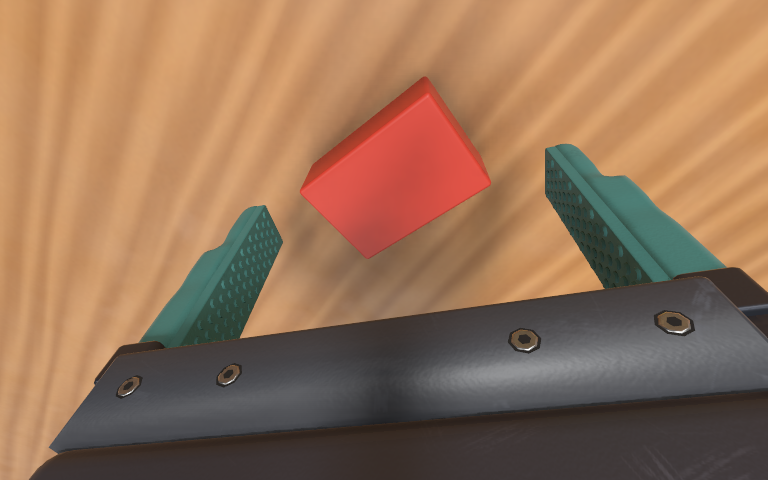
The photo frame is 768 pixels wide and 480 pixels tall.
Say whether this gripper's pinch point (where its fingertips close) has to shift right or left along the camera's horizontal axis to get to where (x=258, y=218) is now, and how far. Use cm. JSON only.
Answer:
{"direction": "left", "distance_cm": 5.7}

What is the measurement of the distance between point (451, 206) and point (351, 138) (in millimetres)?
62

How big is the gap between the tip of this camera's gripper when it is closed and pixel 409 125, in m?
0.038

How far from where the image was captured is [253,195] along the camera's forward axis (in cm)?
23.0

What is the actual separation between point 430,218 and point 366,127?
56 mm

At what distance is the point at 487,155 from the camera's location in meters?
0.208

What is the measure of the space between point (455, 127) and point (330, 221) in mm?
78

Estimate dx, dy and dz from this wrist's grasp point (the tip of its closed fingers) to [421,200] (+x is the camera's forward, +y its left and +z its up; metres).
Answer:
(0.036, -0.012, 0.003)

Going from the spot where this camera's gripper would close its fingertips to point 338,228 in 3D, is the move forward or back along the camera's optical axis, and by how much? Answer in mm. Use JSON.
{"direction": "forward", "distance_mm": 49}

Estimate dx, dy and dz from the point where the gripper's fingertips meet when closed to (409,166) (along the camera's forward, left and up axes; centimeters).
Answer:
(2.6, -0.5, 1.8)

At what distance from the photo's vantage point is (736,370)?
0.047 metres

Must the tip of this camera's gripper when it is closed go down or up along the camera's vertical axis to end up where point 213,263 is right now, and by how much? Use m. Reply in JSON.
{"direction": "down", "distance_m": 0.024}

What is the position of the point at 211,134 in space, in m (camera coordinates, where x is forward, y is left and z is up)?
(0.209, 0.096, 0.059)

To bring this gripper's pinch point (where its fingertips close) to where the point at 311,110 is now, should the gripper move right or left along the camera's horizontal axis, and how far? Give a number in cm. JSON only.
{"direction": "left", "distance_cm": 4.5}

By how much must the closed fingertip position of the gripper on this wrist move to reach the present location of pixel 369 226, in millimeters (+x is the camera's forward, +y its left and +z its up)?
(47, 15, -9)

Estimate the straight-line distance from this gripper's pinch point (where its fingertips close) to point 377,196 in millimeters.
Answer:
38

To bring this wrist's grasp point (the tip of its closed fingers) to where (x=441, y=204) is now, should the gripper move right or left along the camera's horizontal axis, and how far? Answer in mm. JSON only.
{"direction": "right", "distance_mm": 22}

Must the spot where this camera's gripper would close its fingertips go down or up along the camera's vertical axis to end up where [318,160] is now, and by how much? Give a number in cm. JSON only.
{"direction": "up", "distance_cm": 2.8}

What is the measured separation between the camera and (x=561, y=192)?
4.96 inches

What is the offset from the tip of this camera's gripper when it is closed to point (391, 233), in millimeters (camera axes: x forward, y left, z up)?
(49, 3, -13)
